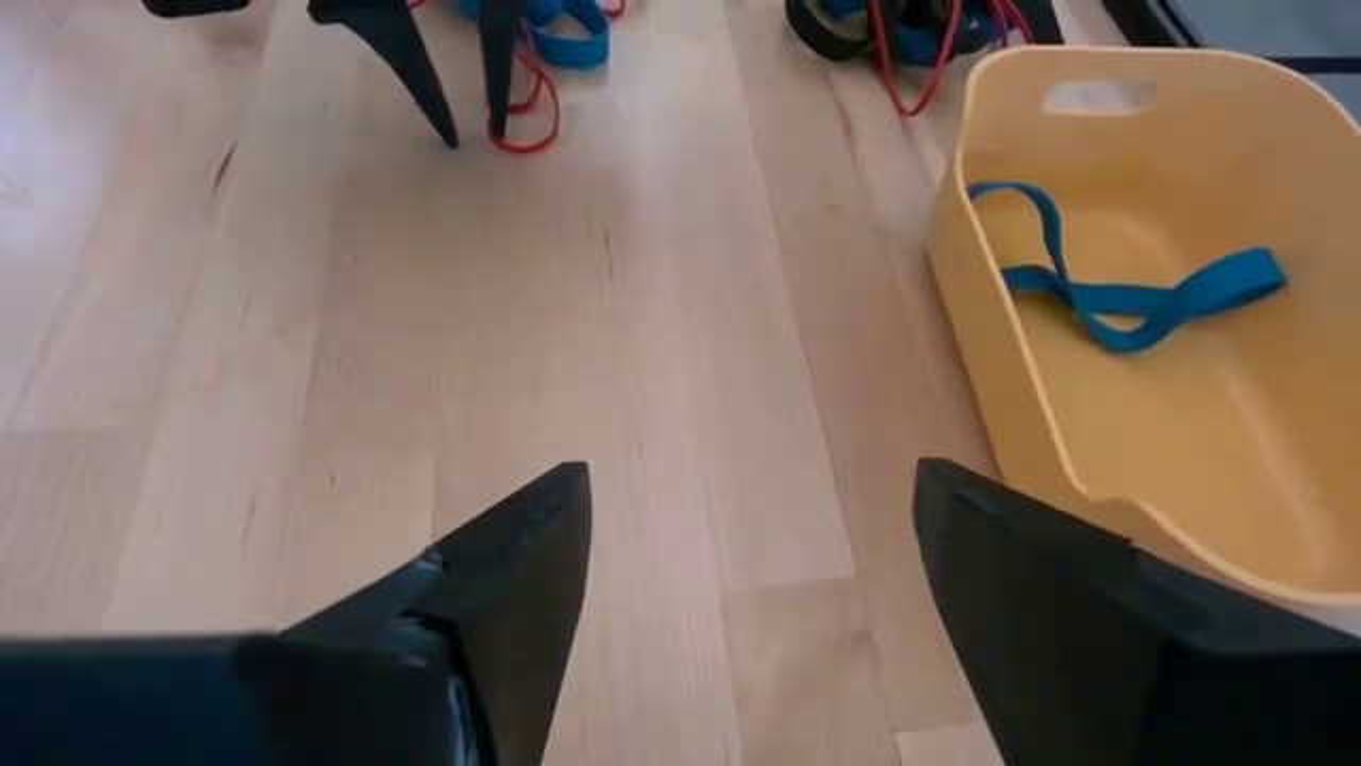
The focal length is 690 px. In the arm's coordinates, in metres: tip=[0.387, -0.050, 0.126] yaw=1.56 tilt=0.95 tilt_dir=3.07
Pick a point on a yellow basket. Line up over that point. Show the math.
Yellow basket: at (1187, 439)
Going straight down, the gripper lands at: (677, 664)
Error right in the picture ≈ 0.199 m
Error up in the picture ≈ 0.085 m
Picture right, in the arm's axes = (cos(yaw), sin(yaw)) = (cos(1.56), sin(1.56)) = (0.011, 1.000)
Picture up, in the arm's axes = (-sin(yaw), cos(yaw)) = (-1.000, 0.011)
Move = error right × picture right + error up × picture up = 0.199 × (0.011, 1.000) + 0.085 × (-1.000, 0.011) = (-0.083, 0.200) m
Target = tip + move = (0.387, -0.050) + (-0.083, 0.200) = (0.304, 0.150) m
Length of the move = √((-0.083)² + 0.200²) = 0.217 m
Lined up already (within 0.02 m)? 0.217 ≥ 0.02, so no
